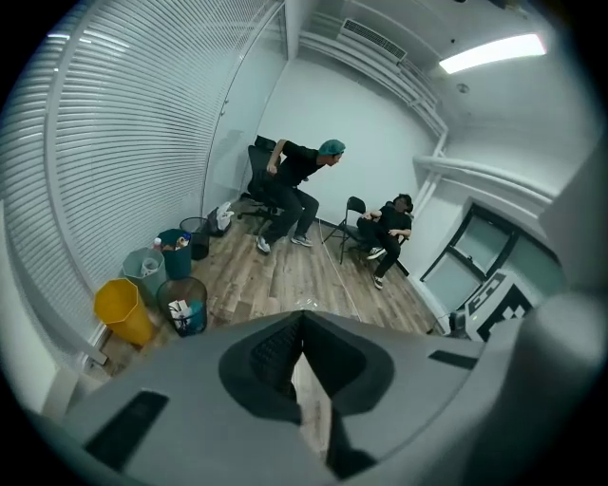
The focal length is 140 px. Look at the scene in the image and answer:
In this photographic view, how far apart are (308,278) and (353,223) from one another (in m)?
1.638

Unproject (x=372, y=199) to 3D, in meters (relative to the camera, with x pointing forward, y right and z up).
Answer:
(2.549, 1.323, 0.856)

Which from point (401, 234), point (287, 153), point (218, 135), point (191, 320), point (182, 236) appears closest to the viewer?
point (191, 320)

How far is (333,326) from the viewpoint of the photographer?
80mm

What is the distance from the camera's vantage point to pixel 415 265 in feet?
7.965

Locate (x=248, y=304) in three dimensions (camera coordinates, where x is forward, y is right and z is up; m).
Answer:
(0.873, -0.371, -0.401)

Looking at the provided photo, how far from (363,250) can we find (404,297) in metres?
0.982

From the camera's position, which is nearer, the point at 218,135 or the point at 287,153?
the point at 218,135

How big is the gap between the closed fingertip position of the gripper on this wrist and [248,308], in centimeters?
90.3

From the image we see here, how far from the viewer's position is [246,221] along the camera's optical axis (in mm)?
1739

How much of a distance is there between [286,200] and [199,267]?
98.4 centimetres

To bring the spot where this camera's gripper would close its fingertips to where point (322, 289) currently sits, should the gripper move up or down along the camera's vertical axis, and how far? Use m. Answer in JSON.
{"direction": "down", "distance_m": 0.373}

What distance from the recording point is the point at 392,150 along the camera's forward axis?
211.2 centimetres

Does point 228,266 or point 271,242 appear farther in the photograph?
point 271,242

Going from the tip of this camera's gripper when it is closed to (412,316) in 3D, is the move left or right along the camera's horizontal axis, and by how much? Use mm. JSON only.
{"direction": "right", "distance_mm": 1365}

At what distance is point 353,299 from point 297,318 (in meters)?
1.427

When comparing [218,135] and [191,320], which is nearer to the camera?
[191,320]

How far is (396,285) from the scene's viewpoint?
77.31 inches

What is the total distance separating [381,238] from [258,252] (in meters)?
1.544

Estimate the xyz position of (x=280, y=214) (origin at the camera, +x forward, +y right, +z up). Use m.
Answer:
(1.408, -0.238, 0.291)

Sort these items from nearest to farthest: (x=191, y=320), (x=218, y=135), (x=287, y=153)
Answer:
(x=191, y=320) < (x=218, y=135) < (x=287, y=153)

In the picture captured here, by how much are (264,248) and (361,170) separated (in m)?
2.129

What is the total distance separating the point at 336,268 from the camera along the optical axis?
169.5 cm

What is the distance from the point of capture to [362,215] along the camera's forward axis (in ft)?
6.382

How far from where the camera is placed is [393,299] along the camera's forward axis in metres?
1.607

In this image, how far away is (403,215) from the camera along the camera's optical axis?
1943 millimetres

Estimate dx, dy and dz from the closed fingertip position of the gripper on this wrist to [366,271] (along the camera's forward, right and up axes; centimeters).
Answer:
(181.2, 87.0, -34.7)
